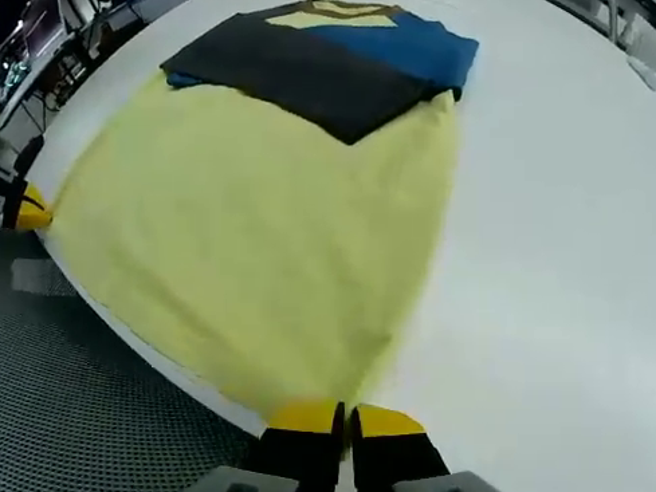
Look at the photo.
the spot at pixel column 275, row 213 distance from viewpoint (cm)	15.7
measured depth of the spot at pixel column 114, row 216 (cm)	17.6
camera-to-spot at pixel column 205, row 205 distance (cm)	16.8
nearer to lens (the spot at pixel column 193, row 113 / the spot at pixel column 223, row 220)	spot at pixel column 223, row 220
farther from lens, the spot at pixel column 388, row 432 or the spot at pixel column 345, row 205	spot at pixel column 345, row 205
